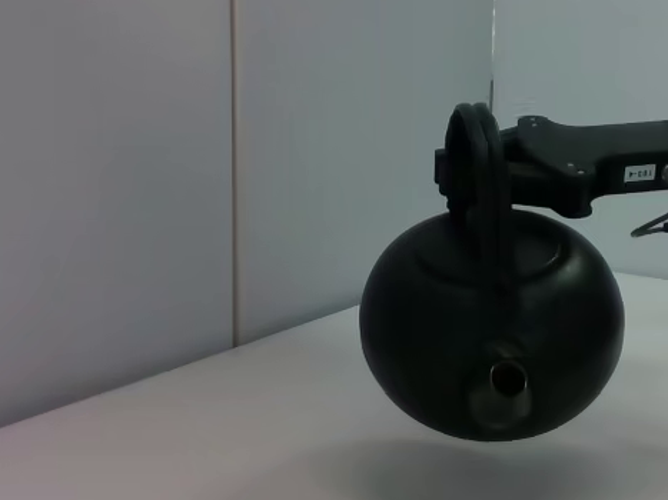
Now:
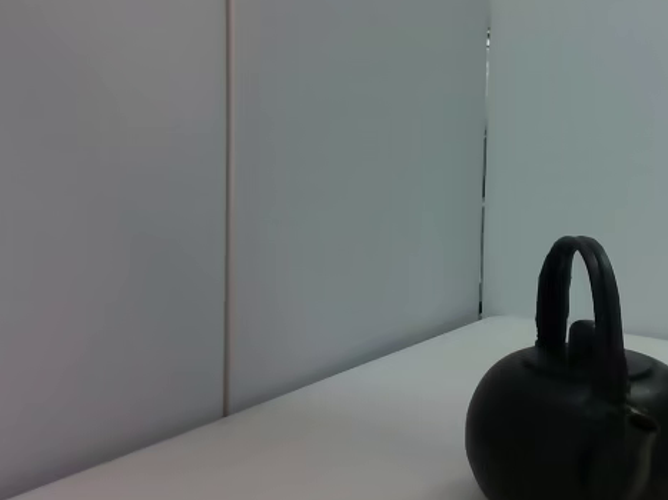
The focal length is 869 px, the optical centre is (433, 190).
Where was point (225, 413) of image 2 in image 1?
[235, 344]
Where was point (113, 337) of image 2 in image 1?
[125, 266]
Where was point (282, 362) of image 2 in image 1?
[290, 295]
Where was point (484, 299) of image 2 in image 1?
hidden
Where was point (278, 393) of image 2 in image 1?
[286, 325]
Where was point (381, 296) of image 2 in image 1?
[387, 234]
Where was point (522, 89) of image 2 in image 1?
[530, 31]
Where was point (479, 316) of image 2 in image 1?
hidden
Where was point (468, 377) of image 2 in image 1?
hidden
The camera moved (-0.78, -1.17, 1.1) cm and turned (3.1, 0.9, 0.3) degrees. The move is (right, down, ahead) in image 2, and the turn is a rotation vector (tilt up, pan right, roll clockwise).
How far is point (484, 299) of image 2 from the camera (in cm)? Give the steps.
Match in image 1: hidden, so can't triangulate
Depth by eye ≈ 102.4 cm
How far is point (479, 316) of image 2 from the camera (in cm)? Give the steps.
Match in image 1: hidden, so can't triangulate
Depth by eye ≈ 102.6 cm
